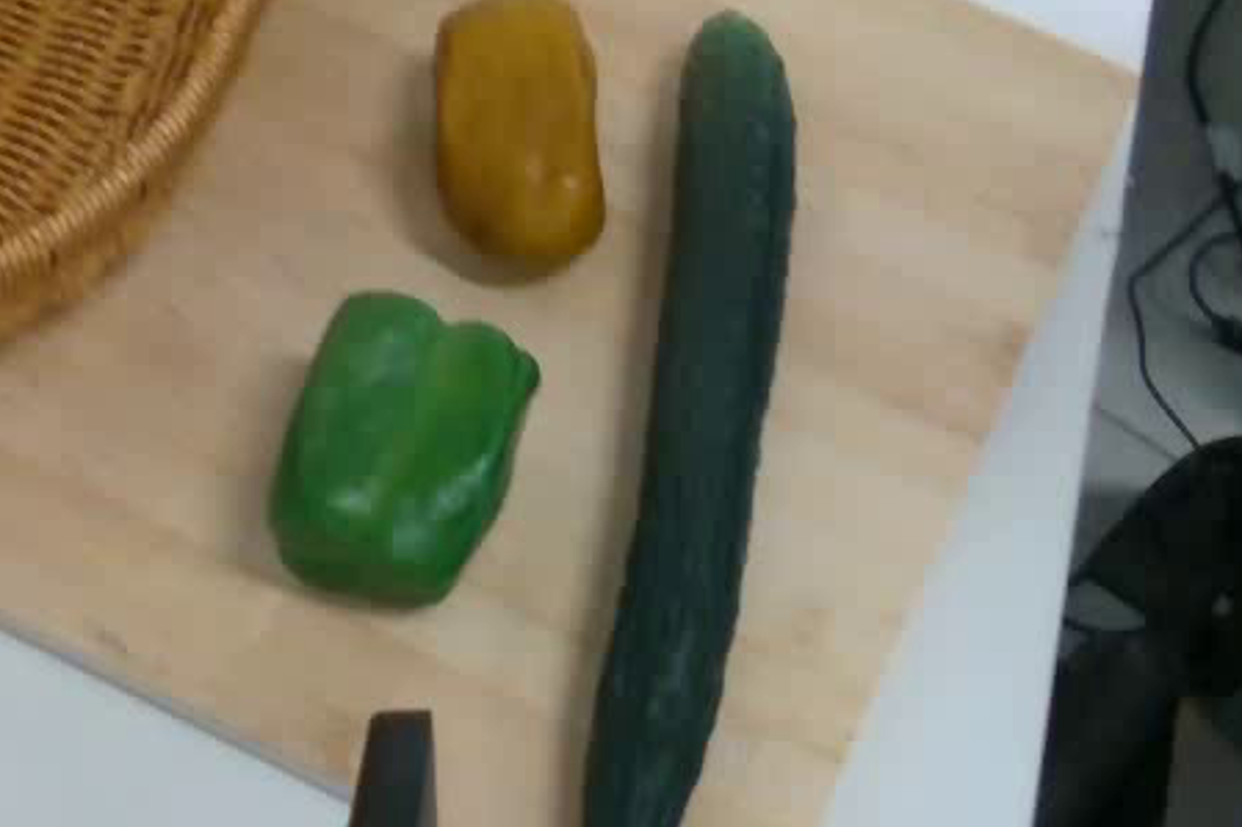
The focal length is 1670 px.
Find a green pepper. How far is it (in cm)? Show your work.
Pixel: (402, 441)
Endpoints: (355, 598), (439, 320)
Apparent size = √((439 − 355)² + (598 − 320)²) = 290 px
Actual size ≈ 8.2 cm
Depth = focal length × actual size ÷ apparent size = 1670 × 8.2 ÷ 290 = 47.2 cm
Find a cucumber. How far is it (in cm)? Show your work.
Pixel: (692, 482)
Endpoints: (639, 491), (751, 507)
Apparent size = √((751 − 639)² + (507 − 491)²) = 113 px
Actual size ≈ 3.3 cm
Depth = focal length × actual size ÷ apparent size = 1670 × 3.3 ÷ 113 = 48.8 cm
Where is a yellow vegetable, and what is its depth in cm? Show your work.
Pixel: (518, 128)
Endpoints: (435, 140), (595, 129)
Apparent size = √((595 − 435)² + (140 − 129)²) = 160 px
Actual size ≈ 4.9 cm
Depth = focal length × actual size ÷ apparent size = 1670 × 4.9 ÷ 160 = 51.1 cm
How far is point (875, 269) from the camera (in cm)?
55.7
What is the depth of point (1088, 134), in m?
0.585
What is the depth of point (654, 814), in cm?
45.4
